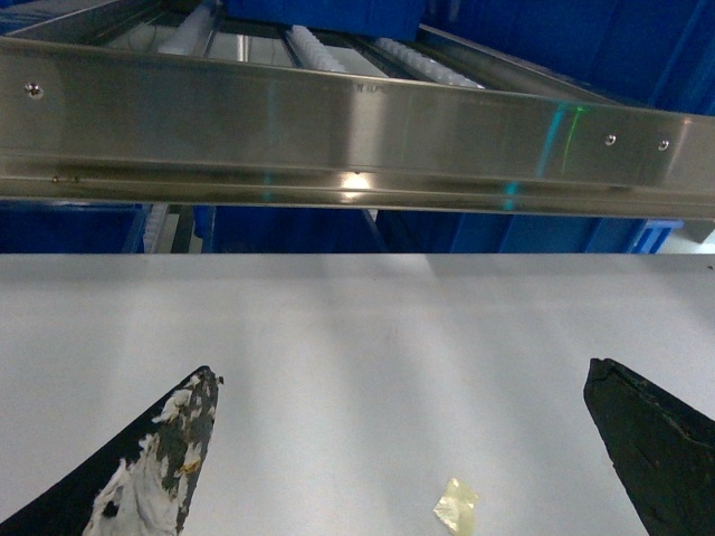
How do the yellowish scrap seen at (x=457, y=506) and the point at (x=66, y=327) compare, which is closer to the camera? The yellowish scrap seen at (x=457, y=506).
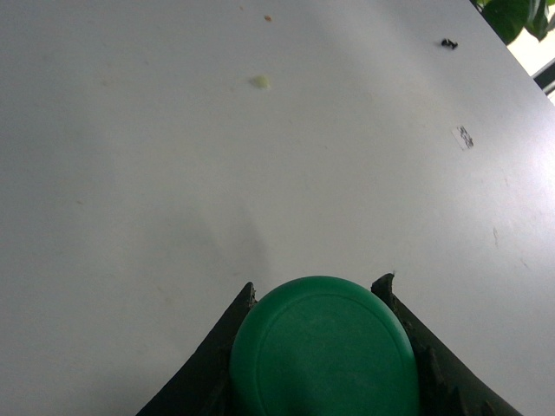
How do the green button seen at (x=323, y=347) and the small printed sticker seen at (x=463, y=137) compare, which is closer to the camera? The green button.
